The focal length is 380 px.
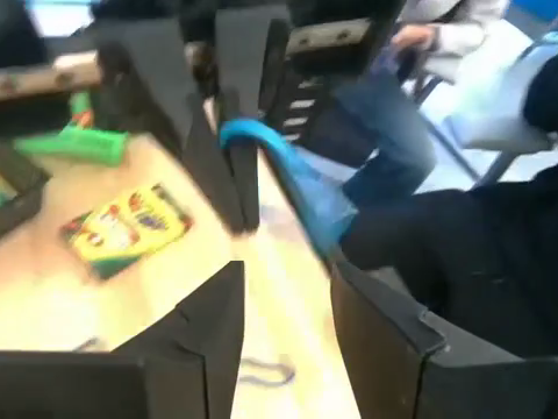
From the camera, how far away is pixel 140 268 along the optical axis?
36.0 cm

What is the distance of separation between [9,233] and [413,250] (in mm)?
676

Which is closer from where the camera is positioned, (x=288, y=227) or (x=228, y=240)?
(x=228, y=240)

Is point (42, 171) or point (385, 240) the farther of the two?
point (385, 240)

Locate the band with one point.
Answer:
[313,204]

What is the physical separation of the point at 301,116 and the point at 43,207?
507 mm

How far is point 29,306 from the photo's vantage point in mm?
308

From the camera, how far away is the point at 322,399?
0.336m

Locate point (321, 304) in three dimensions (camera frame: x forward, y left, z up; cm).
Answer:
(39.6, -4.3, -9.9)

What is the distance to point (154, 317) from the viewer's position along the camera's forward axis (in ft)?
1.101

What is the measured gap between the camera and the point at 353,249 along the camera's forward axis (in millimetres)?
791

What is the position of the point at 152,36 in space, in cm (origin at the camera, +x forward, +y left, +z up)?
(12.8, 4.4, 6.0)

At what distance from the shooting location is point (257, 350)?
34.5 cm

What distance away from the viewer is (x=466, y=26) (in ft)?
3.406

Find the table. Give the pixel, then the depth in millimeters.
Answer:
(191,309), 73 millimeters

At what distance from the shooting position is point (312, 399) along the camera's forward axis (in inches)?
13.12

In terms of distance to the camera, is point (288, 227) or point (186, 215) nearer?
point (186, 215)

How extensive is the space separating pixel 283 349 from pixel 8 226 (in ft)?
0.931

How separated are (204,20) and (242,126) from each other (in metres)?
0.050
